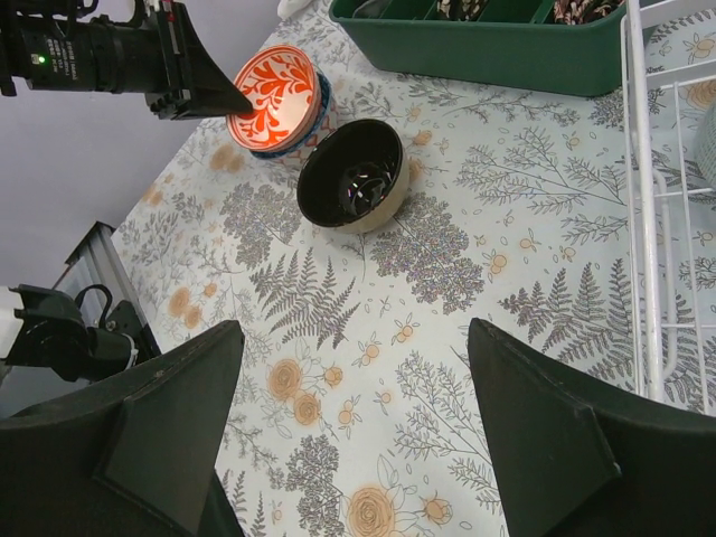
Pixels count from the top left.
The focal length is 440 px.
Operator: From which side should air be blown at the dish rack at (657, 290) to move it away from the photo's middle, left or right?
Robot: Left
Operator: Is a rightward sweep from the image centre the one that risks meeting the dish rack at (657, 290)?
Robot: Yes
